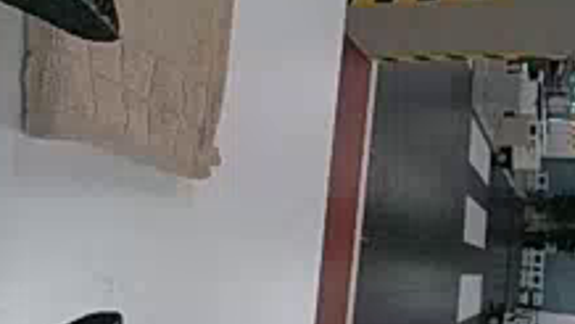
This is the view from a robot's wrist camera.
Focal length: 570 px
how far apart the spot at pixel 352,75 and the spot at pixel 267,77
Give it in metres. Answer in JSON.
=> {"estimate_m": 2.6}
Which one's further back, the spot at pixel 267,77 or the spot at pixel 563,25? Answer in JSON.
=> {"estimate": "spot at pixel 563,25"}
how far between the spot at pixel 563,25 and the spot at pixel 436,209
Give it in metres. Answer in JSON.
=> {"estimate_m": 2.9}
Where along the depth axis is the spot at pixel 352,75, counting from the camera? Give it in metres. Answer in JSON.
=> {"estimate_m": 3.0}
